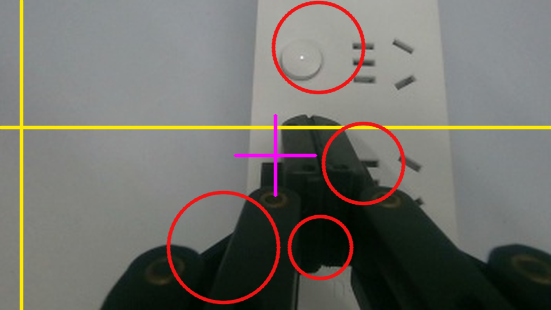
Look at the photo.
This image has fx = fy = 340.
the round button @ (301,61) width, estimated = 1.5cm.
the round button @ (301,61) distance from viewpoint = 12.5cm.
